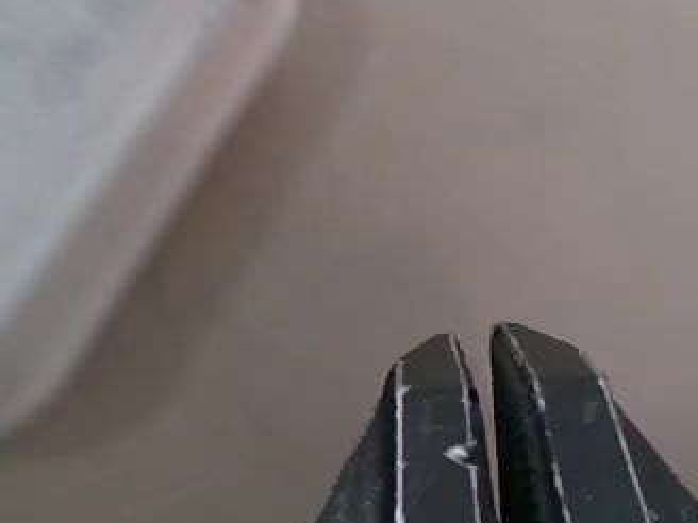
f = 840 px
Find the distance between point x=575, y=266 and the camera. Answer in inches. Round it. 5 inches
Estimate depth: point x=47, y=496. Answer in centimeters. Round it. 10 centimeters
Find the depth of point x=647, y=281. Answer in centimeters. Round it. 12 centimeters
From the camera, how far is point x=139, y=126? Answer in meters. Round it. 0.11 meters
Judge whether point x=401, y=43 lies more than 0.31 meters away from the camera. Nope
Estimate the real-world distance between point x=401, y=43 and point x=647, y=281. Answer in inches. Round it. 2 inches
